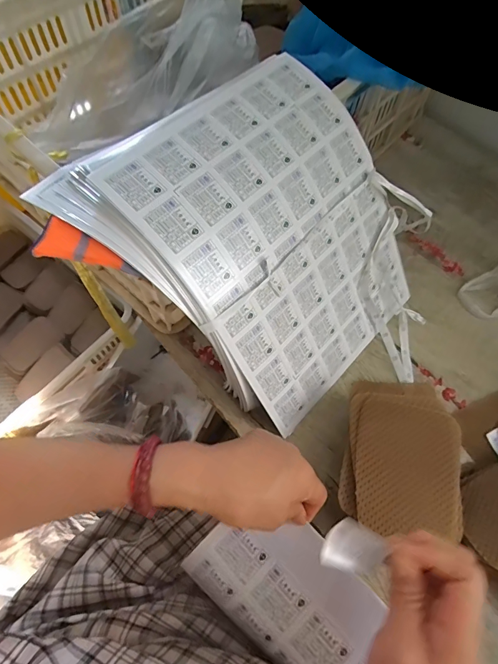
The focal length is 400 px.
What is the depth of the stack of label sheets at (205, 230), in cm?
43.1
